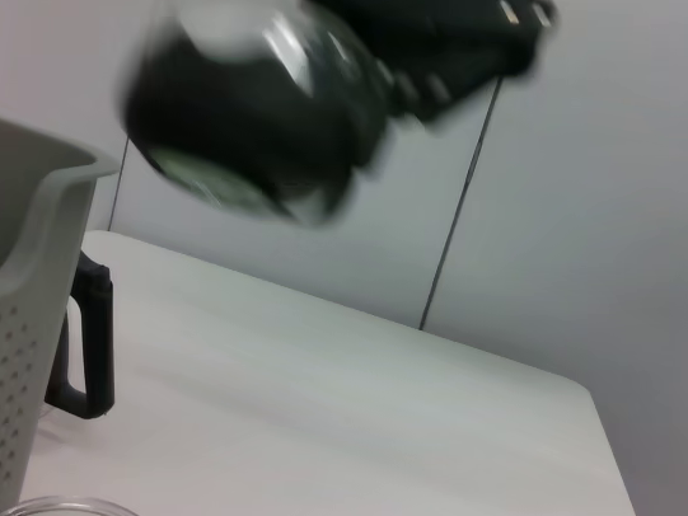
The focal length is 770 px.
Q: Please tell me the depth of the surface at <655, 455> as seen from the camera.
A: 0.873 metres
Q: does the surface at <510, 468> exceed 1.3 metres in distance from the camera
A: no
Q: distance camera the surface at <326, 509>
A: 0.477 metres
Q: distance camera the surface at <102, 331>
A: 0.449 metres
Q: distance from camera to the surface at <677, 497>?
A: 0.880 metres
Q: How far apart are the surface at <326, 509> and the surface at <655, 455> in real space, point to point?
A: 0.536 metres
